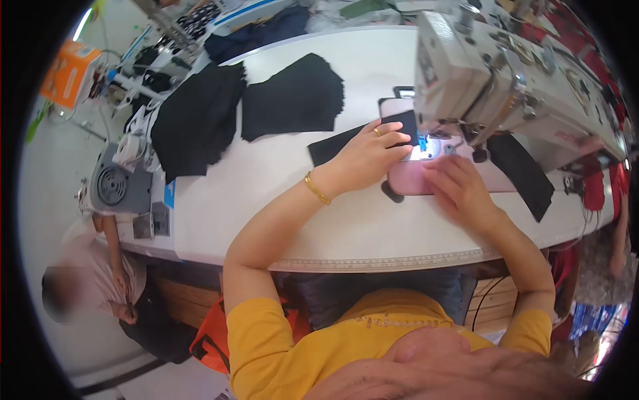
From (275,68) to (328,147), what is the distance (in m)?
0.254

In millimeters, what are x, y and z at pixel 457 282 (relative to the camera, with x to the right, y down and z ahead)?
(329, 193, 438)

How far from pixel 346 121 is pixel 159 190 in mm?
542

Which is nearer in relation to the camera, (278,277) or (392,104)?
(392,104)

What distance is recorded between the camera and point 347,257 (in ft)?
1.048

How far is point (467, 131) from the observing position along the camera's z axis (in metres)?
0.162

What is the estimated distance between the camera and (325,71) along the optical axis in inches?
13.81

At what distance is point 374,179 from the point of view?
266 mm

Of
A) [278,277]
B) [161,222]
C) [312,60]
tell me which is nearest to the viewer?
[312,60]

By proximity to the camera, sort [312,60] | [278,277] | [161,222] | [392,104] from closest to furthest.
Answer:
1. [392,104]
2. [312,60]
3. [161,222]
4. [278,277]

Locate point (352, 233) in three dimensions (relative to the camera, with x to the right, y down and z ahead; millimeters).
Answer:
(32, 39, 321)

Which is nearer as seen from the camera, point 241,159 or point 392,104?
point 392,104

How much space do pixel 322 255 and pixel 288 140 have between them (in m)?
0.213

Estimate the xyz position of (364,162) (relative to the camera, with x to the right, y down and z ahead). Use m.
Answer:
(0.043, -0.060, 0.264)

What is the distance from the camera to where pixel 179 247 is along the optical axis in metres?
0.393

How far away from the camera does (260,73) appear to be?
15.07 inches

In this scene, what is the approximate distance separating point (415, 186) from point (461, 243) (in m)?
0.120

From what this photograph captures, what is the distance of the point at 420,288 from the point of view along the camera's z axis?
0.412 m

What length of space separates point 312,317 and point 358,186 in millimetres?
403

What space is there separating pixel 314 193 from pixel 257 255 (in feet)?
0.389

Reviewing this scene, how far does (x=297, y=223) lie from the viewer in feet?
0.912

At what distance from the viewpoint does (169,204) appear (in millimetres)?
417
